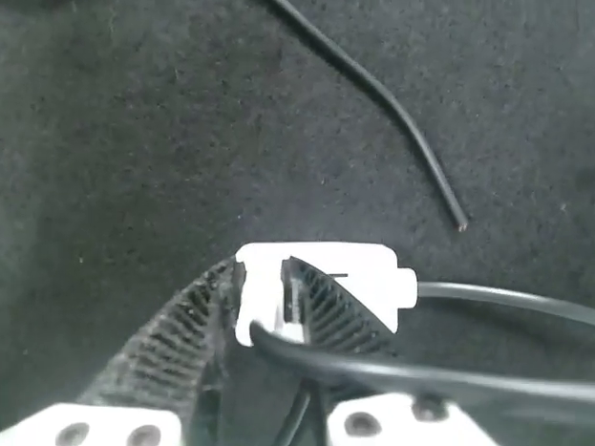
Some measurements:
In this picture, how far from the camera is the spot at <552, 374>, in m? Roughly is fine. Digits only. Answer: 0.15
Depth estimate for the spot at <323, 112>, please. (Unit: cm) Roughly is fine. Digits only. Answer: 14
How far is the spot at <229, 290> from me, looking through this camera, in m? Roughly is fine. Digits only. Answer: 0.11
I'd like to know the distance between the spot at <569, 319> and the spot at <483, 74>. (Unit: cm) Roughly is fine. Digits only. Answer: 9
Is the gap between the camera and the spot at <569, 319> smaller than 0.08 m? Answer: No
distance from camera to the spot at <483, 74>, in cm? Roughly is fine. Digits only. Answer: 14
